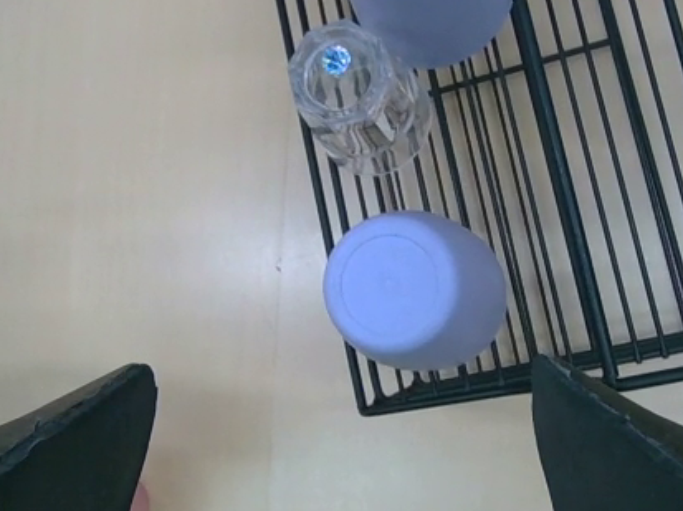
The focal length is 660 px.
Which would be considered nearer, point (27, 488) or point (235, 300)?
point (27, 488)

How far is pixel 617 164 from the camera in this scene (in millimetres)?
451

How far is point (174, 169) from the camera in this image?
55.7 cm

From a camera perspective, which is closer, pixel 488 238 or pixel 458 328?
pixel 458 328

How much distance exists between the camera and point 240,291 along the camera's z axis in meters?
0.53

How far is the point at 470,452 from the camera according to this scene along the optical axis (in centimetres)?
46.6

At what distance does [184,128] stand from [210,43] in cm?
7.4

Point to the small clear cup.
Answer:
(358, 96)

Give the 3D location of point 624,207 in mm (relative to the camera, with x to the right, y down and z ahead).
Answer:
(197, -33, 449)

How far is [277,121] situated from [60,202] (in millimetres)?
212

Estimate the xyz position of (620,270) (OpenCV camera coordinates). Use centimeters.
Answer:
(19.4, 1.0, 44.7)

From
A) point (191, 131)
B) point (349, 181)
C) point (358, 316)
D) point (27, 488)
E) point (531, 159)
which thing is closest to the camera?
point (27, 488)

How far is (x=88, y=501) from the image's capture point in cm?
11.2

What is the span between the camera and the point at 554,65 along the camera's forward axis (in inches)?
18.64

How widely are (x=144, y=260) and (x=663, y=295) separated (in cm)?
40.5

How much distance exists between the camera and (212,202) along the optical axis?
54.4 cm

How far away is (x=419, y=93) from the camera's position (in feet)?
1.10

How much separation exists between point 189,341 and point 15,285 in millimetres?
182
